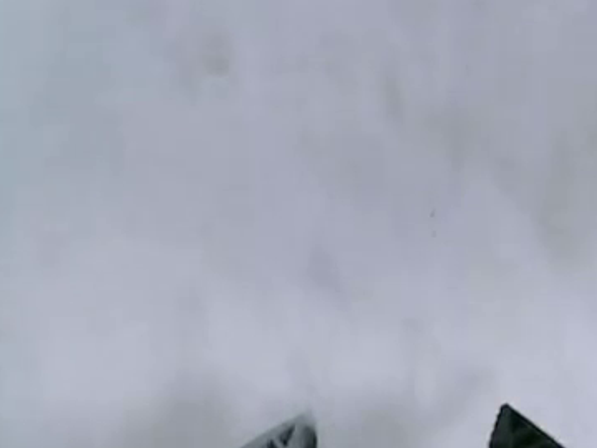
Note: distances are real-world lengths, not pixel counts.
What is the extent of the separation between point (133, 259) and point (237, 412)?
4.0 cm

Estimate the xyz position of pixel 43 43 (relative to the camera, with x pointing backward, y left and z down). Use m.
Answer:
(-0.183, 0.058, -0.041)

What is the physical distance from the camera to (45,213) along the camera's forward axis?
0.17m

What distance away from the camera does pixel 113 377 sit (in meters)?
0.16

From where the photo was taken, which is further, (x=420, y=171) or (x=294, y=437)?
(x=420, y=171)

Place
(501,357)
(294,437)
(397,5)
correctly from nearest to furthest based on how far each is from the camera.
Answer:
(294,437) → (501,357) → (397,5)

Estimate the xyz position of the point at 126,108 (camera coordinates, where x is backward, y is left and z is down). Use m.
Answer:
(-0.175, 0.038, -0.025)

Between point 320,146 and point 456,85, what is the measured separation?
0.03 metres

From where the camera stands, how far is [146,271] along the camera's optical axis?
0.532 ft

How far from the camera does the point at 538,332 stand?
5.80 inches

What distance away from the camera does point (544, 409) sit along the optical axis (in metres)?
0.14

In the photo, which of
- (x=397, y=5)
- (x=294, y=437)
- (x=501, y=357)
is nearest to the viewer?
(x=294, y=437)

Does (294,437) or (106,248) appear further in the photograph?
(106,248)

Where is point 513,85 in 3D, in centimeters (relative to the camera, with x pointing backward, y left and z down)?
(-16.5, -4.7, -3.0)

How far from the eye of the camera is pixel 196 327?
15.7cm

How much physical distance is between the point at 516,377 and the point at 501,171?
44mm

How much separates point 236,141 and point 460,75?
0.05 m

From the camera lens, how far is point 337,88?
0.556 feet

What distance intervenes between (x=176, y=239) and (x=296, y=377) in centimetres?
4.0

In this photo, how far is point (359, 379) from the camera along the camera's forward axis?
0.15 meters

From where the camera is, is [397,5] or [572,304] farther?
[397,5]

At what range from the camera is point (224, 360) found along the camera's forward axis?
15.4cm
